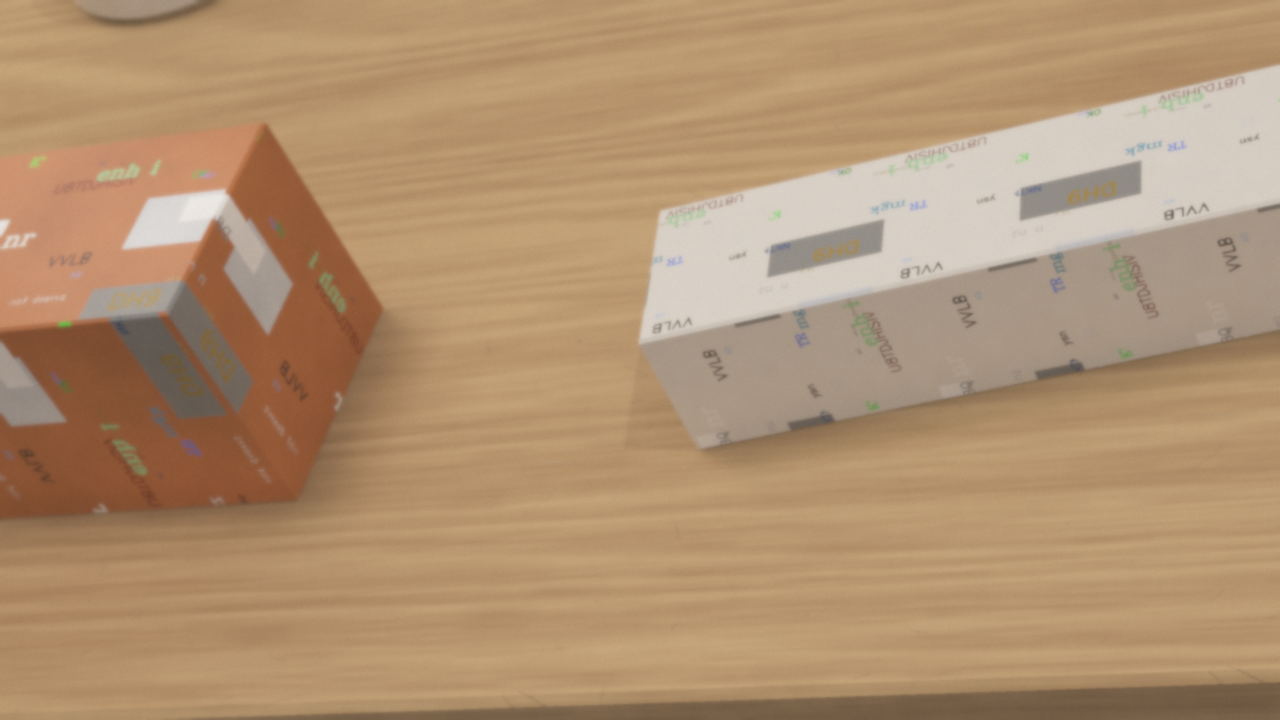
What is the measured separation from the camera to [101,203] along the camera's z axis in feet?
2.607

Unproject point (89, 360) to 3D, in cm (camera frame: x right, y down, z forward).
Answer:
(-13.7, 0.0, 77.1)

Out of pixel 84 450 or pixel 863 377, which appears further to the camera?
pixel 84 450

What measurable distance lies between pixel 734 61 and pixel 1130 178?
183 mm

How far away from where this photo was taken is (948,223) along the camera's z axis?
2.317 feet

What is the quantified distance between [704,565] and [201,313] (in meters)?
0.143

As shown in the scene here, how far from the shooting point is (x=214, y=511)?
803mm

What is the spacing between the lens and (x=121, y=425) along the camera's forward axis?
2.587 ft

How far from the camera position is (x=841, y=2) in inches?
33.46

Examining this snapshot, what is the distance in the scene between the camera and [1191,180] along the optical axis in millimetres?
684

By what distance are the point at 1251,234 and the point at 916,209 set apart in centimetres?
8.0

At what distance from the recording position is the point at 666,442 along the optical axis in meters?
0.752

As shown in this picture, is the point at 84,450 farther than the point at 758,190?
Yes

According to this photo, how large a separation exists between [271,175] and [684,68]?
0.129 metres

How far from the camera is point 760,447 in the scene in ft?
2.418

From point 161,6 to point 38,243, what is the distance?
0.207 m

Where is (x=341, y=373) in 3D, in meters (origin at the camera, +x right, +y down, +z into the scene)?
(-0.078, 0.004, 0.814)

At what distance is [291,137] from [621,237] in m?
0.141

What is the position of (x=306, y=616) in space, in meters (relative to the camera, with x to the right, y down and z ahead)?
(-0.081, 0.063, 0.760)

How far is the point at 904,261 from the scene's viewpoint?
2.307ft
